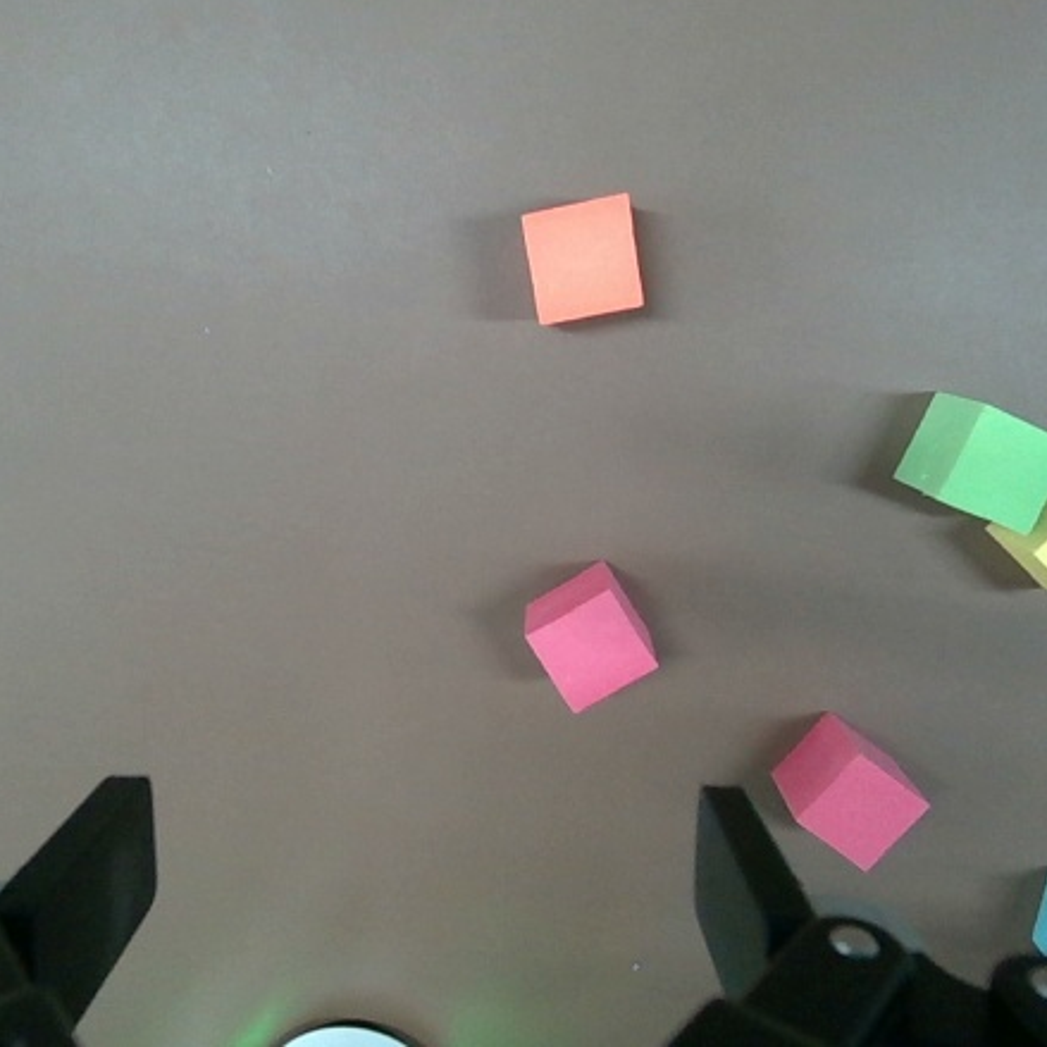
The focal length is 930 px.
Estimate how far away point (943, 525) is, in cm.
59.4
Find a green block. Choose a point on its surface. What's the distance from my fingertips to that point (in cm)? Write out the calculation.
Where the fingertips would meet: at (426, 834), depth: about 16.4 cm
Green block: at (979, 461), depth: about 52.5 cm
Forward = object depth - fingertip depth = 52.5 - 16.4 = 36.1 cm
Right of the fingertips: about 29.3 cm
Down from the fingertips: about -7.6 cm
Total distance = sqrt(forward^2 + right^2 + down^2) = sqrt(36.1^2 + 29.3^2 + (-7.6)^2) = 47.1 cm
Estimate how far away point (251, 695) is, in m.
0.644
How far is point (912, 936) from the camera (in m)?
0.659
